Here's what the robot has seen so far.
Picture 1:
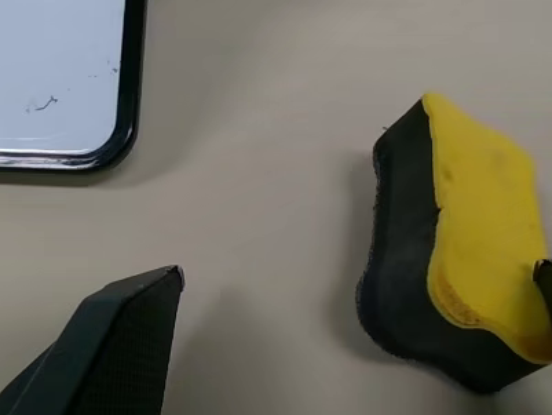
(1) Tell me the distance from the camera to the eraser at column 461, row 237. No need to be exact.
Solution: It's 4 inches away.
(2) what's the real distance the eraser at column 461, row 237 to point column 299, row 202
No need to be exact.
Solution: They're about 2 inches apart.
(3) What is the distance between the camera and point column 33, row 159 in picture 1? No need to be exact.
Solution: Close to 5 inches.
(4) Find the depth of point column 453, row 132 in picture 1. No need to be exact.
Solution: Approximately 5 inches.
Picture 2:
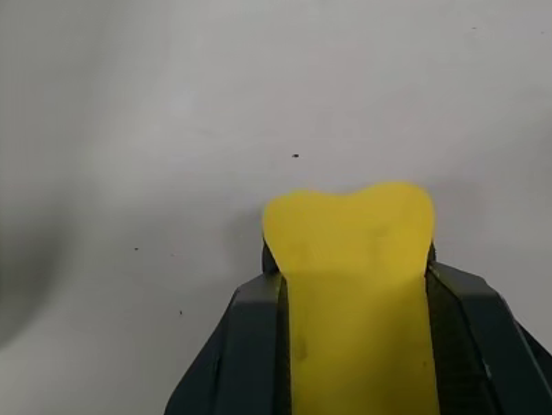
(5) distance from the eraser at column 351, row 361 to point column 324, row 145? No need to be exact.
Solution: Around 2 inches, point to point.
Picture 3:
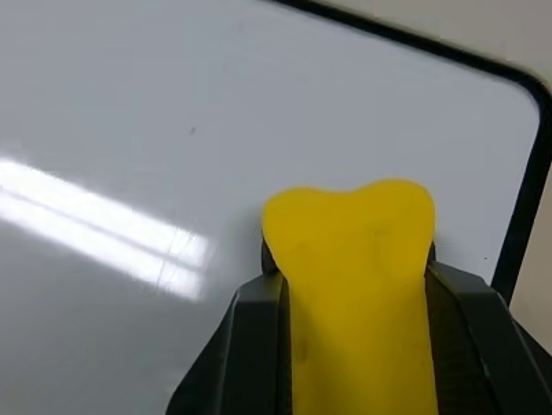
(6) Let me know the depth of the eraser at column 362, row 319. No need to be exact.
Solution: The eraser at column 362, row 319 sits about 4 inches away.
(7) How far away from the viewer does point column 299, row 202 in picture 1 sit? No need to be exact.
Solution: 5 inches from the camera.
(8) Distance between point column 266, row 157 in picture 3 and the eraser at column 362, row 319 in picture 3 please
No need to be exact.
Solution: The distance is about 2 inches.
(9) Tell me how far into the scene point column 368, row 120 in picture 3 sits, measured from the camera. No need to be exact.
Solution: Its depth is about 5 inches.
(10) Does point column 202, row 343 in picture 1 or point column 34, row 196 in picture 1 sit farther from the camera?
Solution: That would be point column 34, row 196 in picture 1.
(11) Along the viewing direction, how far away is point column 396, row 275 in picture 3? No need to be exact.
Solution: The camera is 4 inches from point column 396, row 275 in picture 3.
